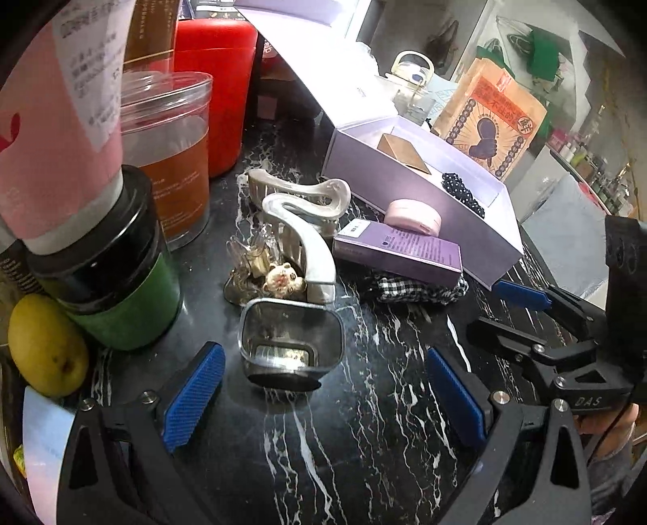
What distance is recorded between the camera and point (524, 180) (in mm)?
1252

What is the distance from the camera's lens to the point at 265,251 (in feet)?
0.454

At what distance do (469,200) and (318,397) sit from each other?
0.316 meters

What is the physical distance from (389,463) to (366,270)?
13.7 centimetres

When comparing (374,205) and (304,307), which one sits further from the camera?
(374,205)

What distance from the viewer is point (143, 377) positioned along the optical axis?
10.4 centimetres

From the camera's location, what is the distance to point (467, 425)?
63 mm

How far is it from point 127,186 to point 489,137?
478mm

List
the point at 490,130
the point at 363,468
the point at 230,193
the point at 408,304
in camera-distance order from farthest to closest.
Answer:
1. the point at 490,130
2. the point at 230,193
3. the point at 408,304
4. the point at 363,468

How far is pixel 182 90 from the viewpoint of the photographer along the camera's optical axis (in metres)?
0.082

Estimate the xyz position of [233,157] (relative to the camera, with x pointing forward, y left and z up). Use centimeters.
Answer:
(21.7, 8.8, 11.6)

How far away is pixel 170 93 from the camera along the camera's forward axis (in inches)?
3.07

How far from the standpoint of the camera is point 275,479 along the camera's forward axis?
0.093 m

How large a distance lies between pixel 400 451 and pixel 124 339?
0.168m

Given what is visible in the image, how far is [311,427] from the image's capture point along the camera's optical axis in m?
0.116

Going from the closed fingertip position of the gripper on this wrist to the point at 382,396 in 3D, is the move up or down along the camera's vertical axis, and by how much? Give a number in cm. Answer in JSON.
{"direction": "down", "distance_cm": 4.1}

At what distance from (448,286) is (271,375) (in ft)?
0.397

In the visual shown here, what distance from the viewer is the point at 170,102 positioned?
0.082m

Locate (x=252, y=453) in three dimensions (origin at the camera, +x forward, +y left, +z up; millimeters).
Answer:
(99, 36, -93)

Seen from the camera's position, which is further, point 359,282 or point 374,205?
point 374,205

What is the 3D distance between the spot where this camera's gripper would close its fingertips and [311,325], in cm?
1.9

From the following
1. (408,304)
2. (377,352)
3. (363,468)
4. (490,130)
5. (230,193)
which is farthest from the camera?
(490,130)

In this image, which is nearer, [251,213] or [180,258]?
[180,258]

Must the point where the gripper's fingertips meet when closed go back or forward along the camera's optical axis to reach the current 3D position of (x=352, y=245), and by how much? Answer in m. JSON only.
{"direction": "forward", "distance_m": 0.035}

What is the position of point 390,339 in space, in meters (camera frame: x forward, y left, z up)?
(0.162, -0.046, -0.045)

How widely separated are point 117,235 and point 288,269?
0.286ft

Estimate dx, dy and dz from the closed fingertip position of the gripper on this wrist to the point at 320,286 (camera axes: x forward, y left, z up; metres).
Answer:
(0.008, 0.001, 0.028)
